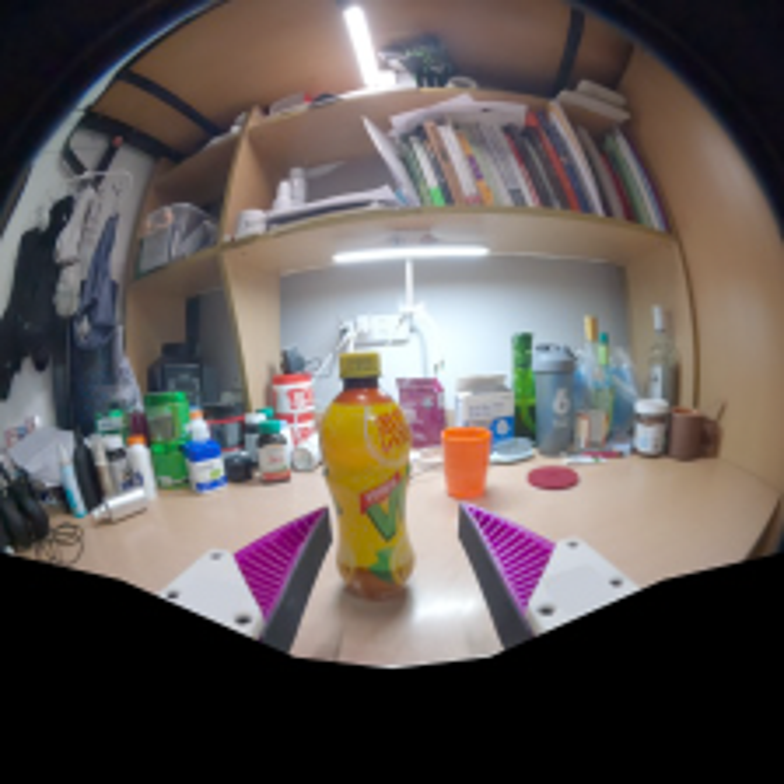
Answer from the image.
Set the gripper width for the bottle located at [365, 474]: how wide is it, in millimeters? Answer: About 57 millimeters
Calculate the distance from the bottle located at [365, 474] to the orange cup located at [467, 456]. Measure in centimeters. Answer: About 24.6 centimeters
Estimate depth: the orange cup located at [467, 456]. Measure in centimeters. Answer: About 40.9 centimeters
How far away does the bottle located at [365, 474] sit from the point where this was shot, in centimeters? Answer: About 19.8 centimeters
